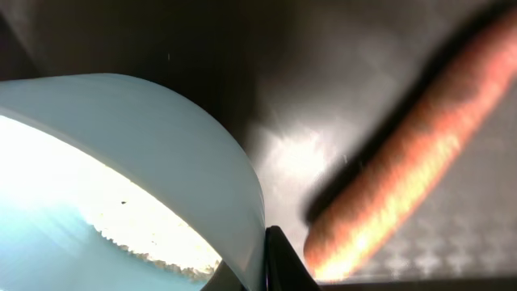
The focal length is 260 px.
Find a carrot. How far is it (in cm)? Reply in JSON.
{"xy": [374, 205], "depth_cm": 10.8}
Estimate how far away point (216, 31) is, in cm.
10.2
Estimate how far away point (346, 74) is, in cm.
10.5
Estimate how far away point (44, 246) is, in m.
0.115
